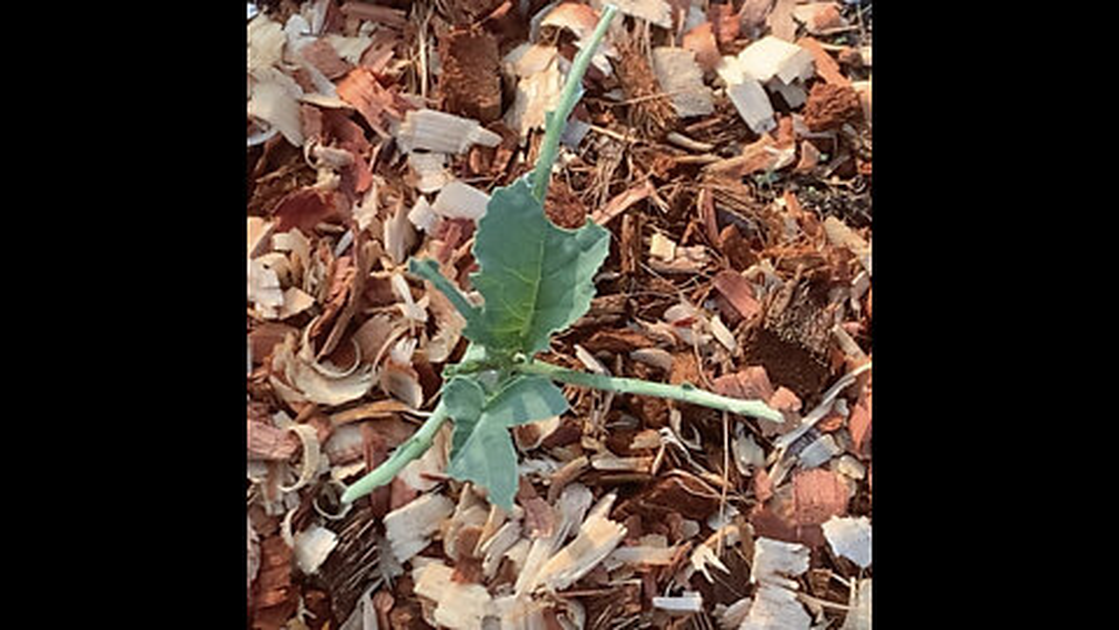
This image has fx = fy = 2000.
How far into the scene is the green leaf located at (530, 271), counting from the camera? It's about 24.2 inches away.
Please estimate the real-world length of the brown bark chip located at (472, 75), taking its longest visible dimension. Around 1.2 inches, longest side.
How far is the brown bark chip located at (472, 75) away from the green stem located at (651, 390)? approx 5.1 inches
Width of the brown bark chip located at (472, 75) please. It measures about 0.8 inches.
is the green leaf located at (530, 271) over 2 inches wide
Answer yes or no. No
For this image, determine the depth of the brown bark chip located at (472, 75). Estimated at 26.7 inches.
